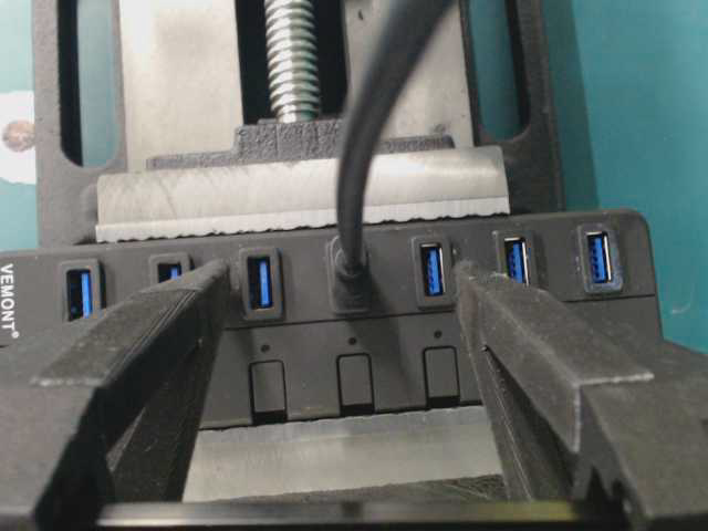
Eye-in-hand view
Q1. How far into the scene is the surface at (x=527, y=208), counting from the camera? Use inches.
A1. ~8.7 inches.

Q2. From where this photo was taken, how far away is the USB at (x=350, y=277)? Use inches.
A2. ~6.6 inches.

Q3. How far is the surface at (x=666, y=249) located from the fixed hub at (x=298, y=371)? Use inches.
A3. ~5.3 inches.

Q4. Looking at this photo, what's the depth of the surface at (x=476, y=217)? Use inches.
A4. ~7.0 inches.

